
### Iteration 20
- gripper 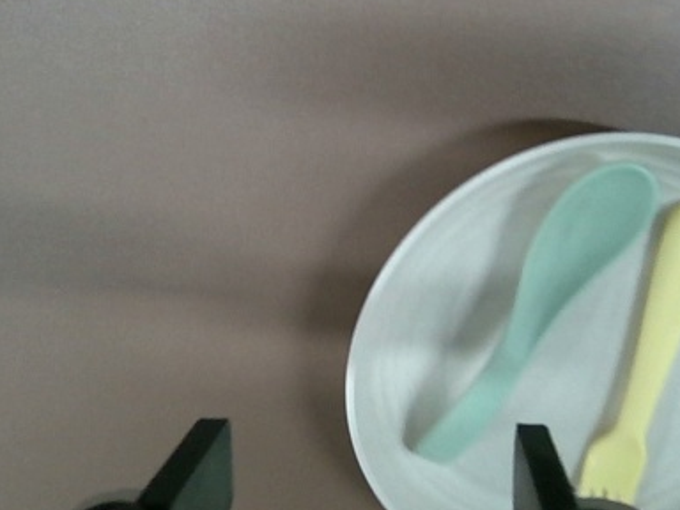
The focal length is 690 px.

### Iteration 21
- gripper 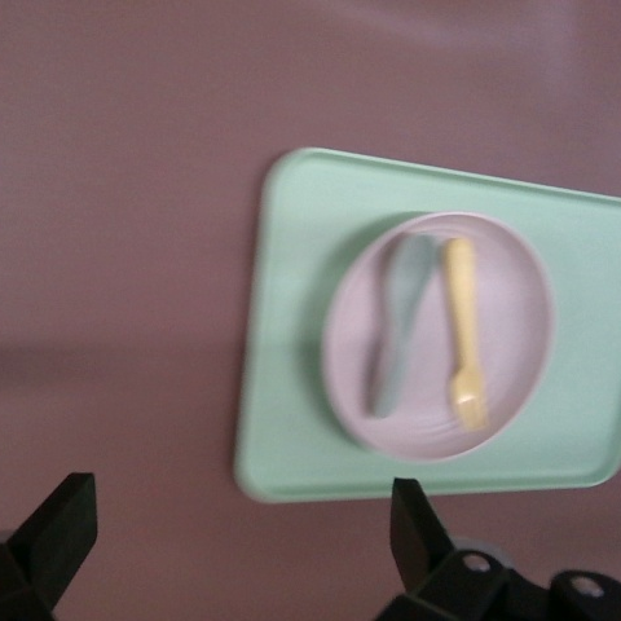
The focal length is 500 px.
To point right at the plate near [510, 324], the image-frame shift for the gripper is up.
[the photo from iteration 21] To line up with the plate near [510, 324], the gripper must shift right.
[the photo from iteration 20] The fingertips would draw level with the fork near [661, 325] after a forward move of 11.9 centimetres.
